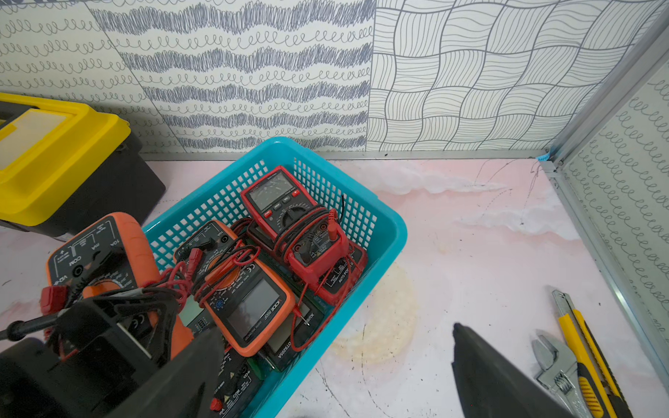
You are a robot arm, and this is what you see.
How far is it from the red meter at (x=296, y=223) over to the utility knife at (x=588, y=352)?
Somewhere around 38.0 cm.
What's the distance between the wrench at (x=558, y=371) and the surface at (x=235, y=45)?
It comes to 59.7 cm.
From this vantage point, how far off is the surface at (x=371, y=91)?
It's 42.8 cm away.
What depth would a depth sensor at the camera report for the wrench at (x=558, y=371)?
29.7 cm or so.
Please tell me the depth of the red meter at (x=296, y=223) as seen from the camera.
That's 30.8 cm.
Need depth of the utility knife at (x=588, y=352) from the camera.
30.1 cm.
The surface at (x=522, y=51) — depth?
The depth is 37.0 cm.
